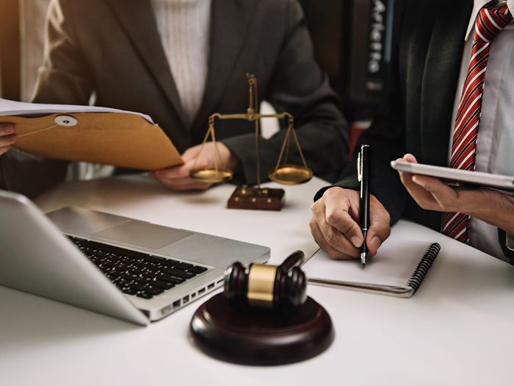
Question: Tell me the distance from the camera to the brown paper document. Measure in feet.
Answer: 4.8

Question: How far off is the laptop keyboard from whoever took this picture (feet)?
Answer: 3.8

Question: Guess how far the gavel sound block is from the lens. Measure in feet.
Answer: 3.3

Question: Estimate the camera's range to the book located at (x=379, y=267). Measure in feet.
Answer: 4.0

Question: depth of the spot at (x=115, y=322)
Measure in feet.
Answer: 3.6

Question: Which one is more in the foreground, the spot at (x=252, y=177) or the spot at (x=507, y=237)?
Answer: spot at (x=507, y=237)

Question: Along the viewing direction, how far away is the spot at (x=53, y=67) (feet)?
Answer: 6.2

